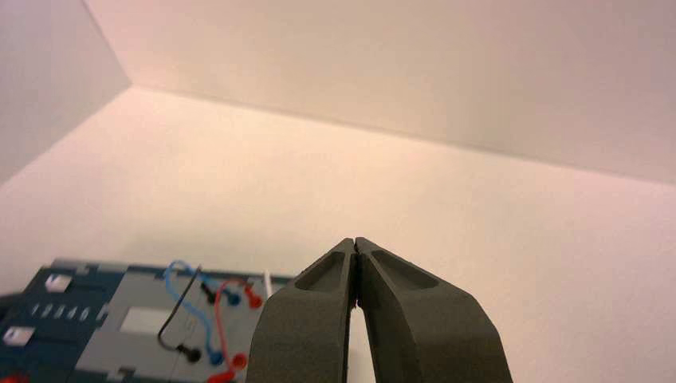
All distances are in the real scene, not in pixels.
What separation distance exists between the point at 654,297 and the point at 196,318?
0.523 metres

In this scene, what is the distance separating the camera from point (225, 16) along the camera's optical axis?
22.62 inches

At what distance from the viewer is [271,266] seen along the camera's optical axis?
470 mm

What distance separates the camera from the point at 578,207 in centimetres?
48.7

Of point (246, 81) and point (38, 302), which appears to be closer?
point (38, 302)

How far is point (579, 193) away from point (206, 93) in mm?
716

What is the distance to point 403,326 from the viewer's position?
73 millimetres

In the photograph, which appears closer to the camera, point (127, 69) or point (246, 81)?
point (246, 81)

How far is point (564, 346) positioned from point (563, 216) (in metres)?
0.187

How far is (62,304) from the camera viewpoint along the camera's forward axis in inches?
14.25

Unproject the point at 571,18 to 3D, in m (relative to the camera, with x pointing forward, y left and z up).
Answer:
(0.399, -0.283, 0.208)

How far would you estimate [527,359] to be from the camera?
1.208ft

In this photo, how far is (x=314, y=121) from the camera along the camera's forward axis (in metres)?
0.667

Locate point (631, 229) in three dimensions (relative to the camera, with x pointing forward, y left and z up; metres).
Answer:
(0.458, -0.407, -0.049)

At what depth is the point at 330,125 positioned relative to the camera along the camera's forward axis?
2.143ft

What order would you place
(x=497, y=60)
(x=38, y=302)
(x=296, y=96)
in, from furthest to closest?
(x=296, y=96), (x=497, y=60), (x=38, y=302)

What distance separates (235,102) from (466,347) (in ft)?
2.376
